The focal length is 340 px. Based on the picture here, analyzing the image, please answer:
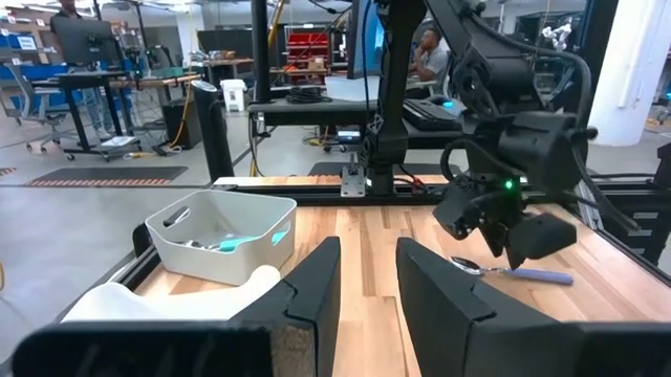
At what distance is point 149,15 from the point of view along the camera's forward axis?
437.3 centimetres

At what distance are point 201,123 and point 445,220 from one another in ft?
5.71

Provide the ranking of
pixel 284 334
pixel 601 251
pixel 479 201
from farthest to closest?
pixel 601 251
pixel 479 201
pixel 284 334

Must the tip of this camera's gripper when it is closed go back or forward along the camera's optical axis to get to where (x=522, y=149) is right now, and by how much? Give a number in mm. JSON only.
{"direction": "forward", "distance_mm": 228}

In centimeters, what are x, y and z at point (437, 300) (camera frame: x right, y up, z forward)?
(2.1, -2.3, 7.3)

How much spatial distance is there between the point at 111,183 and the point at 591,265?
3.69 metres

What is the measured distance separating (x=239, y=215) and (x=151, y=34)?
16.240ft

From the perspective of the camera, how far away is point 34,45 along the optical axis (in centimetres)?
418.7

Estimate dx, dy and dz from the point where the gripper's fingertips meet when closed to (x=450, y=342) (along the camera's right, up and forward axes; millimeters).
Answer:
(12, -11, -42)

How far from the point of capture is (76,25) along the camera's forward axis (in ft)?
10.92

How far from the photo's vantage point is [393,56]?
0.58 metres

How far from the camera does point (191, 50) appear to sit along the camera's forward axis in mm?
4804

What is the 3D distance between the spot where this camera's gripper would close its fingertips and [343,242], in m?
0.47

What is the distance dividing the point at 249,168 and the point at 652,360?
138.78 inches

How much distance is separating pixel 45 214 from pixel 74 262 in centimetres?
97.2

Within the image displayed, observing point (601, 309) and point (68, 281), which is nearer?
point (601, 309)

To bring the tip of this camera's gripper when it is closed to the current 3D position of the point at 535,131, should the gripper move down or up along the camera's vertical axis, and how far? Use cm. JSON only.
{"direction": "up", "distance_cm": 7.8}

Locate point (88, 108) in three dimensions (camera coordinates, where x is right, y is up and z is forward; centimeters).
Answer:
(-282.3, 94.2, 379.2)

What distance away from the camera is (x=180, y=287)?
468 millimetres

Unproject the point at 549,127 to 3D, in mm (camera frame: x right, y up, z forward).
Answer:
(201, 61, 319)

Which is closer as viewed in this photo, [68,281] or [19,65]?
[68,281]

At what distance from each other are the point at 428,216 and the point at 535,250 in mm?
295

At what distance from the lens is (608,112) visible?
3.52 meters

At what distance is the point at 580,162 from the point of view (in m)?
0.33

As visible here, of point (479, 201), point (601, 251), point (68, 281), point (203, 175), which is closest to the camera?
point (479, 201)

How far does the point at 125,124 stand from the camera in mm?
4092

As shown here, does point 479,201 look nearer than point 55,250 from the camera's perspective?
Yes
